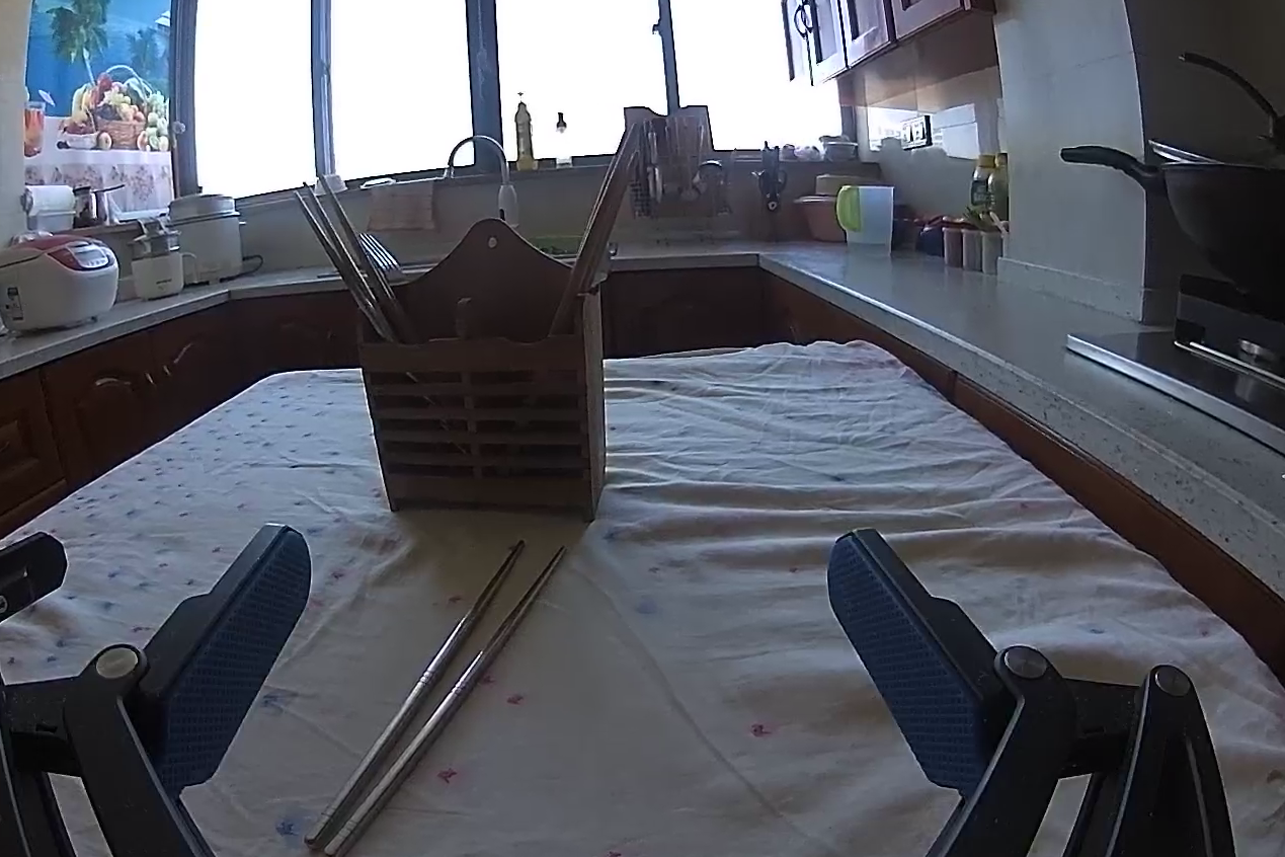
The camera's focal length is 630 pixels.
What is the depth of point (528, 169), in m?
1.95
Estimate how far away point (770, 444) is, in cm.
46.0
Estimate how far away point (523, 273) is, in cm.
41.2
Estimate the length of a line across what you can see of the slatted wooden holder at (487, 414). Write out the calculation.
Real span ≈ 18.8 cm
Edges: (478, 223), (485, 507)
Apparent span = √((485 - 478)² + (507 - 223)²) = 284 px
